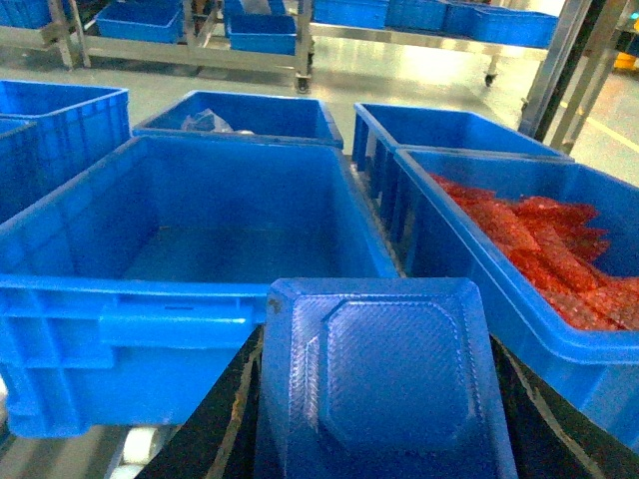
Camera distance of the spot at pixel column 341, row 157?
61.9 centimeters

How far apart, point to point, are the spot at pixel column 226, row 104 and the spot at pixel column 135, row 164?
52.7 centimeters

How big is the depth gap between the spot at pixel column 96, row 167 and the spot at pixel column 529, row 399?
40.8 centimeters

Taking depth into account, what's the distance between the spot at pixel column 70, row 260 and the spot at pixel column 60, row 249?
2.3 centimeters

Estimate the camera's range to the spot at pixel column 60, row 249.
38.9 centimeters

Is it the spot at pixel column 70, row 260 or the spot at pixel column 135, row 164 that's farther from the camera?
the spot at pixel column 135, row 164

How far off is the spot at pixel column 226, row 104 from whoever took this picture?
104.6 centimeters

